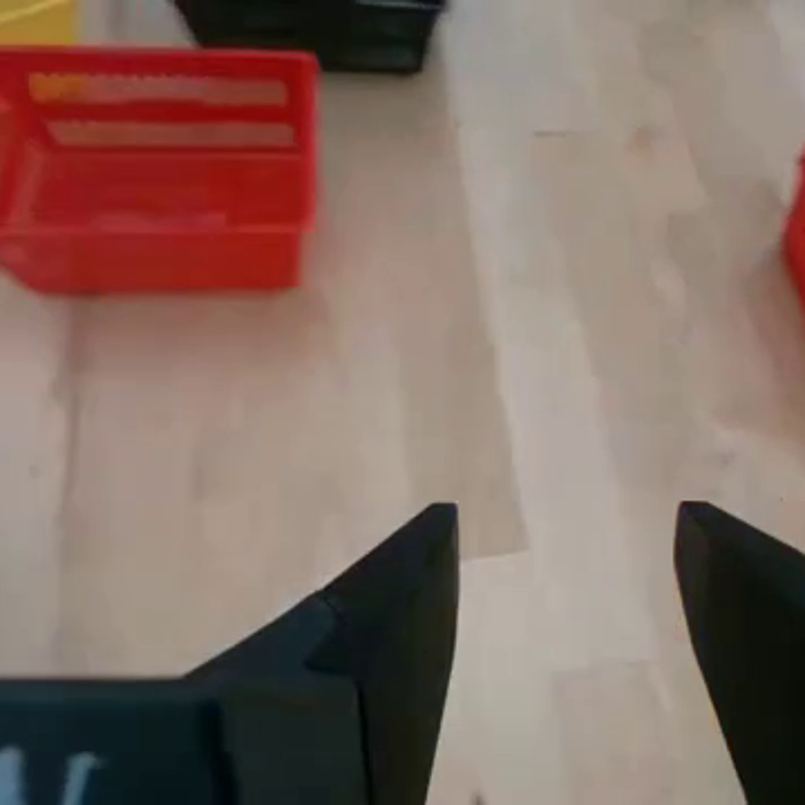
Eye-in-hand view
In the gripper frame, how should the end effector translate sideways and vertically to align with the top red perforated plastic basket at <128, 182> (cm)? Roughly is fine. left by 20 cm, up by 4 cm
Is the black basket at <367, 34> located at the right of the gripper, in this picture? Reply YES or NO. NO
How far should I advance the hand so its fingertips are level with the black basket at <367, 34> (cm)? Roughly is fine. 35 cm
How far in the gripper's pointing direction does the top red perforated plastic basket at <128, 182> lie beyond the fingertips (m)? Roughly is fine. 0.29 m
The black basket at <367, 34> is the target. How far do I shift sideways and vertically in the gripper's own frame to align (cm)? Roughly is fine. left by 8 cm, up by 11 cm
